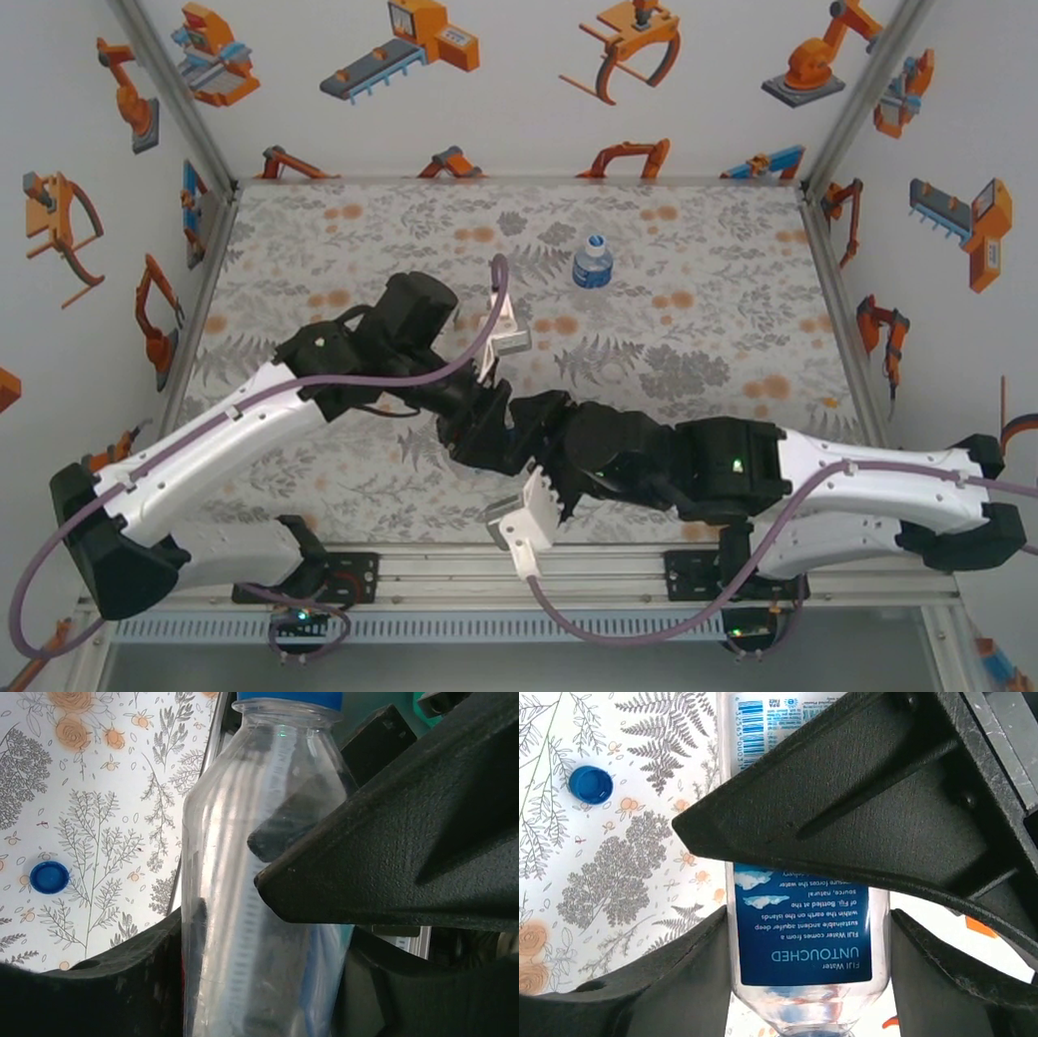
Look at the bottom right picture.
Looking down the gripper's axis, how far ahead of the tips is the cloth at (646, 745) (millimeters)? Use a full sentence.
To be level with the cloth at (646, 745), the gripper must still advance 234 millimeters.
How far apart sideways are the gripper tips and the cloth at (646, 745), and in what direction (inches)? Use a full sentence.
The off-center distance of the cloth at (646, 745) from the gripper centerline is 6.2 inches left.
